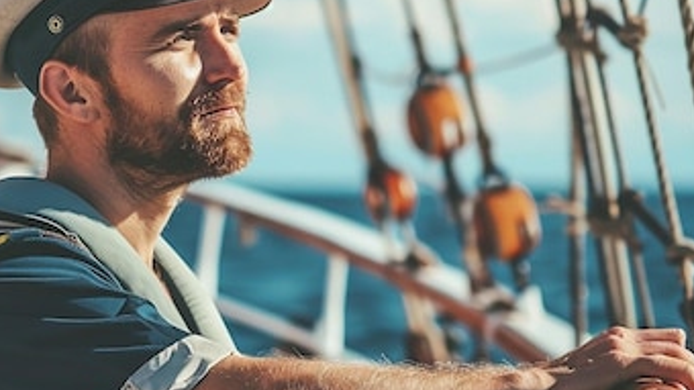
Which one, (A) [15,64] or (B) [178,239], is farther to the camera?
(B) [178,239]

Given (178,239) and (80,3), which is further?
(178,239)

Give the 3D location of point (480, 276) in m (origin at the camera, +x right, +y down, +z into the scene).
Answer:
(0.34, 0.21, 4.31)

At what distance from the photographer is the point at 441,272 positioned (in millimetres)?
4728

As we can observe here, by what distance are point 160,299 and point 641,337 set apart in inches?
18.1

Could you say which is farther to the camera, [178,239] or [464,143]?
[178,239]

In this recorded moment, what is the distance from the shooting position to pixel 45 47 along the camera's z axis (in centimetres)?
168

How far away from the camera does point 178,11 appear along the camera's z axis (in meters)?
1.64

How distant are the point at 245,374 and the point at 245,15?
1.64 feet

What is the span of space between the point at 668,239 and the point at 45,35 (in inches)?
46.0

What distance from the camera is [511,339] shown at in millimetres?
3675

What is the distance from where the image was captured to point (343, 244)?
4782 mm

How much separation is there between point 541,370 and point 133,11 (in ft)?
1.79

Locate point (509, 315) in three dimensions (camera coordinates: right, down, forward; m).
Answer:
(0.38, 0.28, 3.91)

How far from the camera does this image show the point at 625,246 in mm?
2897

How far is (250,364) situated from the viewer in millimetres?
1373

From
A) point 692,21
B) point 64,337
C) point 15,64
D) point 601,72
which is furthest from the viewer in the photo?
point 601,72

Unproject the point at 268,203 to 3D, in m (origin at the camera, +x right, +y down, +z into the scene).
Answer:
(-0.26, 0.03, 5.53)

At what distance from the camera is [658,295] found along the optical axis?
28.8 meters

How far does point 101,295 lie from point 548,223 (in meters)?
45.4

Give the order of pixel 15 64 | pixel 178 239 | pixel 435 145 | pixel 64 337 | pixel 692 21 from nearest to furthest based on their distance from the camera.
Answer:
pixel 64 337
pixel 15 64
pixel 692 21
pixel 435 145
pixel 178 239

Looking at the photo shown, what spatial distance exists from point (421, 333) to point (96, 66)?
3.13 metres

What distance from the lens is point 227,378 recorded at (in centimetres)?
137
